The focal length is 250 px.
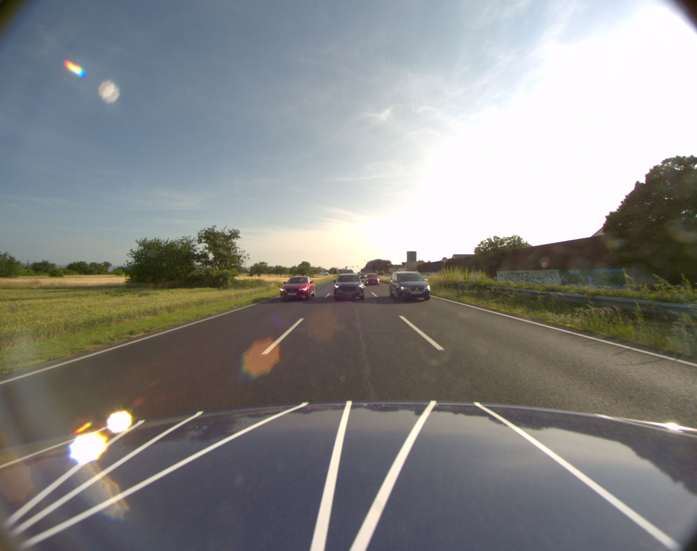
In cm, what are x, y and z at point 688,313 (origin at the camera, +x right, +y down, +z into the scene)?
(742, 82, 539)

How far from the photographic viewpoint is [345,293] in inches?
561

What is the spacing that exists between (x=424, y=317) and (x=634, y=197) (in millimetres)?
26887

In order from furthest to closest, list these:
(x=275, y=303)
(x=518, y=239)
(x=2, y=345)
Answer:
(x=518, y=239) > (x=275, y=303) > (x=2, y=345)

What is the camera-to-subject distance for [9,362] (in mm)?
5303

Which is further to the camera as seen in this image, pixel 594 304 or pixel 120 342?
pixel 594 304

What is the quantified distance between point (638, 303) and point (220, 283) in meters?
36.5

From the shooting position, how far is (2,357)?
578 centimetres

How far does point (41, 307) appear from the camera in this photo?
1398 centimetres

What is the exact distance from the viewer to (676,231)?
63.1 ft

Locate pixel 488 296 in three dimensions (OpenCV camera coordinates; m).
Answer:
(7.51, 1.13, 13.31)

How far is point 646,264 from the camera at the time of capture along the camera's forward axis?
20.9 m

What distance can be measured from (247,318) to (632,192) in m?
33.1

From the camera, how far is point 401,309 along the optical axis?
441 inches

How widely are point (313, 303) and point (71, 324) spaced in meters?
9.64

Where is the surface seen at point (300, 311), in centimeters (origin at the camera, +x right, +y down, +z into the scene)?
(-229, 169, 1173)

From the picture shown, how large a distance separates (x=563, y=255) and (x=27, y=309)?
2011 inches

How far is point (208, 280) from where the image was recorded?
33.1m

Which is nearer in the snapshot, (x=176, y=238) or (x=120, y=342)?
(x=120, y=342)

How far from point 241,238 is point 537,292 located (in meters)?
36.0

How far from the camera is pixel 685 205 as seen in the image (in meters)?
19.0

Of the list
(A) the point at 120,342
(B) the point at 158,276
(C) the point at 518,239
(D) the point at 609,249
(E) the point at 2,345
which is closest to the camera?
(A) the point at 120,342

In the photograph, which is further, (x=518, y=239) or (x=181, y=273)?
(x=518, y=239)
